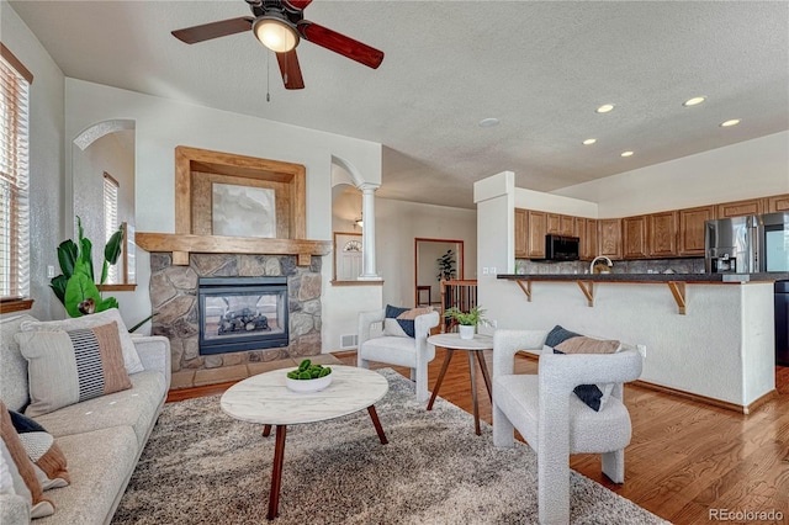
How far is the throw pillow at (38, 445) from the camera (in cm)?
110.6
